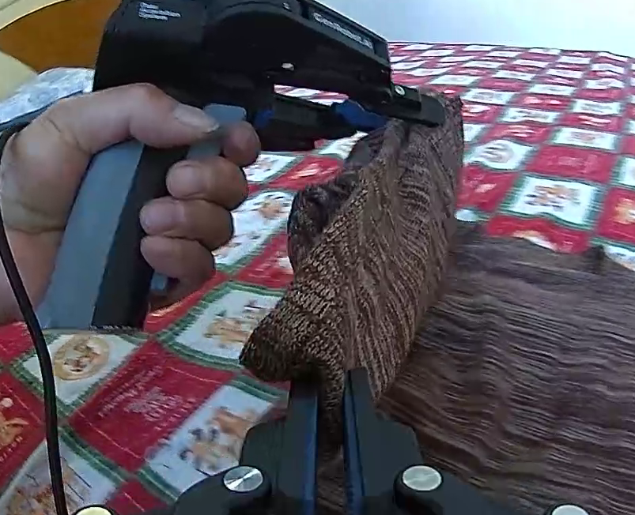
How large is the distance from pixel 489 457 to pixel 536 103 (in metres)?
0.646

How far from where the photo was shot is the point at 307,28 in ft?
0.453

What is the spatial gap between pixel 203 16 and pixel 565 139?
54.7cm

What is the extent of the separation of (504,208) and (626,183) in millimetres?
157

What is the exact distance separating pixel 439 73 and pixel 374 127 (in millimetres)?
790

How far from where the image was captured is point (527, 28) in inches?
72.79

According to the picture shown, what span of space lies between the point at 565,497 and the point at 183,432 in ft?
0.671

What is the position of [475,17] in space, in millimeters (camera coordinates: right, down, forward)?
(724, -1102, 1952)

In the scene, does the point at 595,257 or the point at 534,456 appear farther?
the point at 595,257

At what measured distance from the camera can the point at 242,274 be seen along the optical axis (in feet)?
1.302

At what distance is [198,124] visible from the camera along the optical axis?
0.156 metres

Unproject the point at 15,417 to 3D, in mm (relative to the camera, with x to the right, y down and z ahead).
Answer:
(-212, 112, 279)

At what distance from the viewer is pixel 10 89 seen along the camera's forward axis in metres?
1.110

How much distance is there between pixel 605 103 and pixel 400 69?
0.487 metres

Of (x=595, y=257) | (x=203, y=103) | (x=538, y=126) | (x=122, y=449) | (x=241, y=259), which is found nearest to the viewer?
(x=203, y=103)

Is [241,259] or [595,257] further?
[241,259]

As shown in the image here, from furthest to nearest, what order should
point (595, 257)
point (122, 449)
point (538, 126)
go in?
1. point (538, 126)
2. point (595, 257)
3. point (122, 449)

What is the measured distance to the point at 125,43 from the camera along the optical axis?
0.128 m

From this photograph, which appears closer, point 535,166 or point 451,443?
point 451,443

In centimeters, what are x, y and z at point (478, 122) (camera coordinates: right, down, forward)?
(22.4, -18.8, 63.2)

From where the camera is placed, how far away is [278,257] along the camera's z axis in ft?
1.348

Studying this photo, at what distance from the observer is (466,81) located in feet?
2.748

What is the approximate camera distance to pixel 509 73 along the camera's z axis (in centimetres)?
87.4
